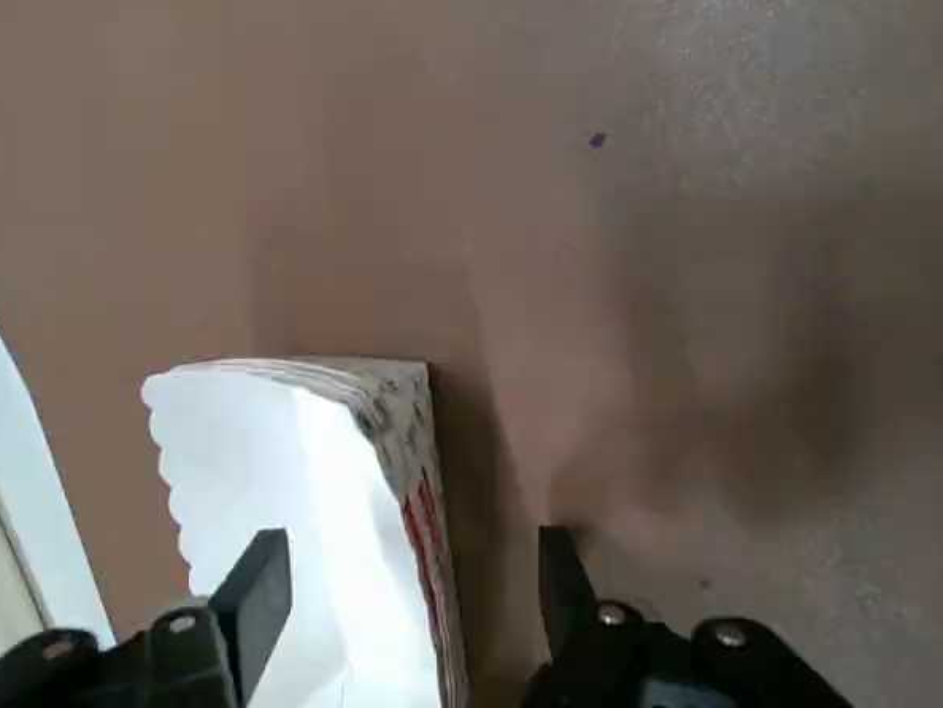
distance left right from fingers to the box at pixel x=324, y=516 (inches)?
0.9 in to the left.
